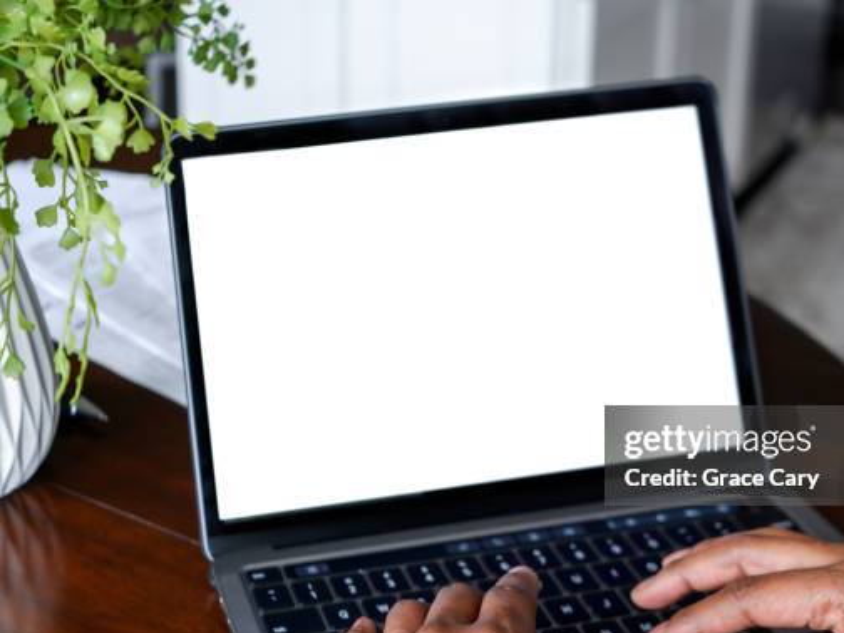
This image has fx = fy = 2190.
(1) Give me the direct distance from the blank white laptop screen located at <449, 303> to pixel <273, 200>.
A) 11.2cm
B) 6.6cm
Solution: A)
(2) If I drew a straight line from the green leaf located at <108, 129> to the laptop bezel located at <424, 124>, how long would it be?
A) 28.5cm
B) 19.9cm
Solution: A)
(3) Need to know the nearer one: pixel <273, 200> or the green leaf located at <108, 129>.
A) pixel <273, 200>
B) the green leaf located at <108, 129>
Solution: B)
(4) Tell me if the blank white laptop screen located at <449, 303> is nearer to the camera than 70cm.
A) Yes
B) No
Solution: B)
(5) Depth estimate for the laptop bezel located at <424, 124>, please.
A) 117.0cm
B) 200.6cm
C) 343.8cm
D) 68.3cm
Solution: A)
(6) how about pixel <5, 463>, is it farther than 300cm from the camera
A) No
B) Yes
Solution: A)
